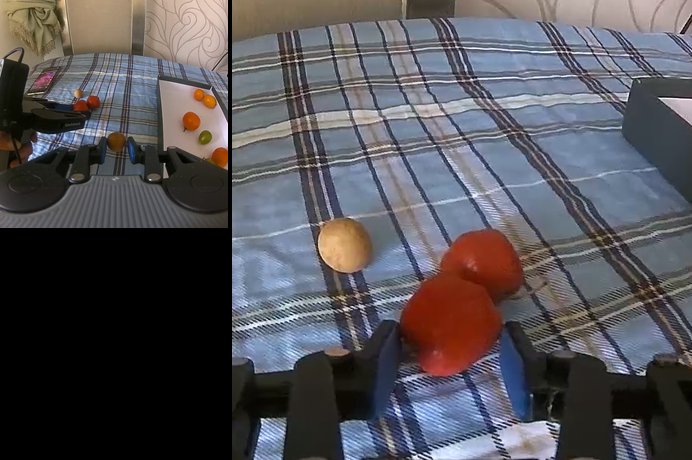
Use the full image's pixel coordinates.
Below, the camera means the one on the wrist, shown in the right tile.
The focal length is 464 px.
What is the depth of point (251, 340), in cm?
16.5
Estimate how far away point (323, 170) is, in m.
0.246
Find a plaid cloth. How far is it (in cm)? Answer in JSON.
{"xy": [390, 135], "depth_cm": 27.5}
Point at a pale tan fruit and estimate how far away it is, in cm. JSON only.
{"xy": [344, 245], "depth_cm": 18.7}
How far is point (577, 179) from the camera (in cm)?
25.7
